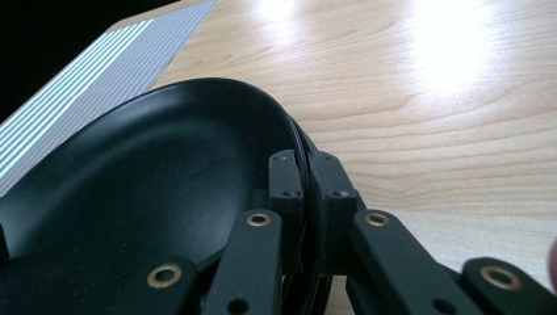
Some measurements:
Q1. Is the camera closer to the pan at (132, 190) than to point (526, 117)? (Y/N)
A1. N.

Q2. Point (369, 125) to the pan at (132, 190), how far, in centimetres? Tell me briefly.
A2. My estimate is 16.1 cm.

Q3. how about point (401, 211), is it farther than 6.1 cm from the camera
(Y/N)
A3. Y.

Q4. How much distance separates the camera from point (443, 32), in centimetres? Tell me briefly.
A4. Close to 21.2 cm.

